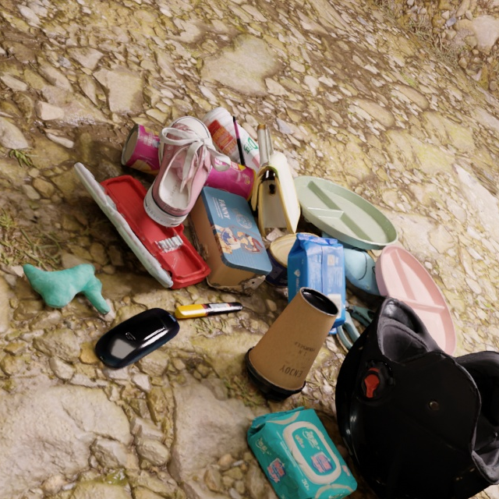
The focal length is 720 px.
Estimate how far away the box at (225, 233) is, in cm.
109.9
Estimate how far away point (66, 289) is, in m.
0.857
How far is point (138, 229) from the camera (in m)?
0.962
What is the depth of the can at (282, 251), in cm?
117.8
